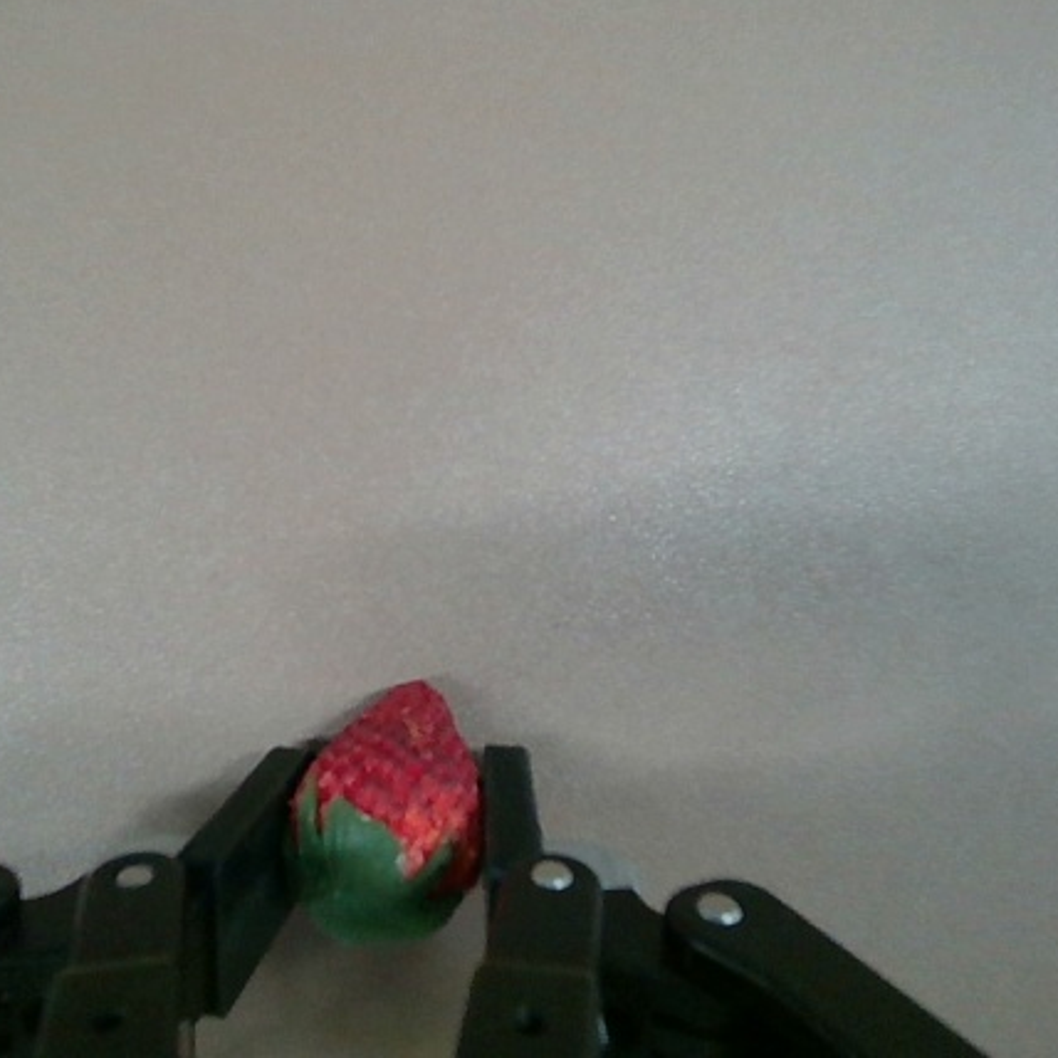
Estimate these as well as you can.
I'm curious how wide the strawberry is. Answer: about 2.7 cm
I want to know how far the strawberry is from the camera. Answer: about 13.5 cm
